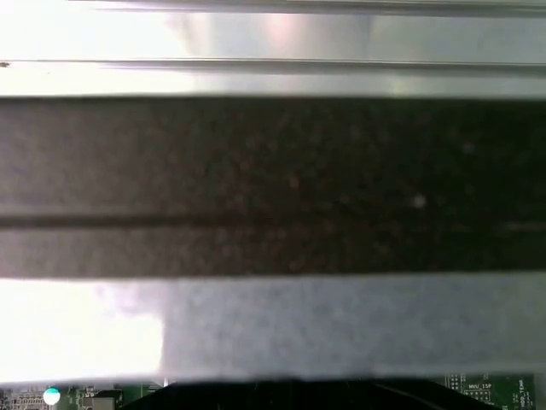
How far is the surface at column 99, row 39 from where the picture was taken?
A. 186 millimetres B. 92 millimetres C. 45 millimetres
A. 186 millimetres
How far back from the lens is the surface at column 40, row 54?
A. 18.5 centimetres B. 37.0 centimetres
A. 18.5 centimetres
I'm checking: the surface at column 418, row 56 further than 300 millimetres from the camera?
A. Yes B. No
B. No
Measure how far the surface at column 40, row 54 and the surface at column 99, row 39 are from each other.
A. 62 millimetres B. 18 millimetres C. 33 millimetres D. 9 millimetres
C. 33 millimetres
